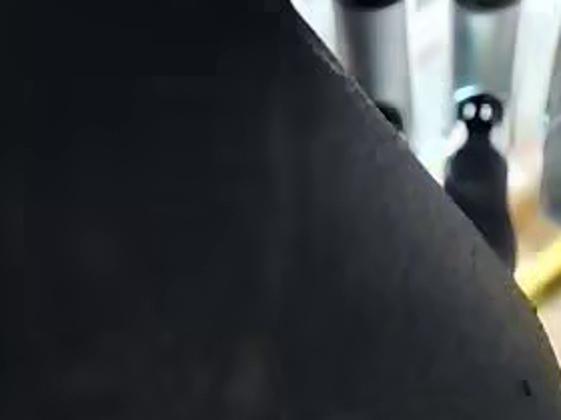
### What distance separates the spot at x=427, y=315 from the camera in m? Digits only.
0.062

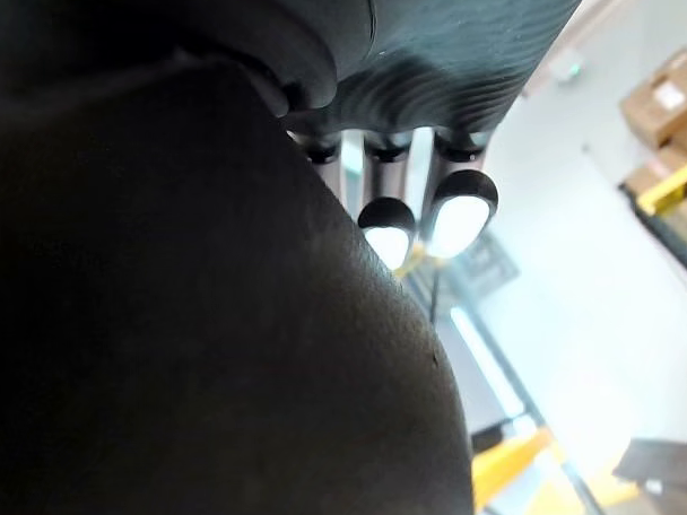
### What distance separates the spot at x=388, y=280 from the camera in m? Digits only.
0.072

